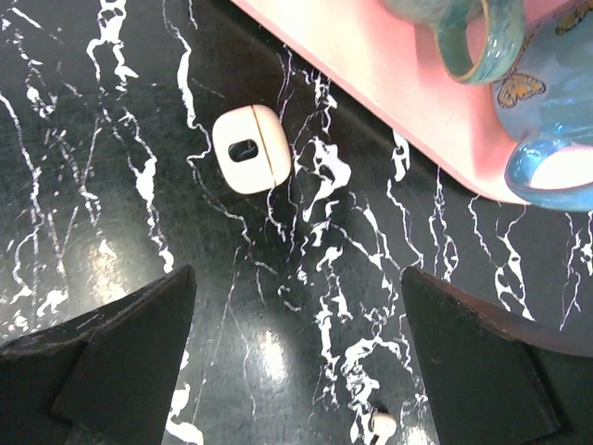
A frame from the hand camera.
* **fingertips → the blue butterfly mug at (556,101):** 16.4 cm
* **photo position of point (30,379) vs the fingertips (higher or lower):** lower
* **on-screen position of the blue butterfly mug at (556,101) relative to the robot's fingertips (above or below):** above
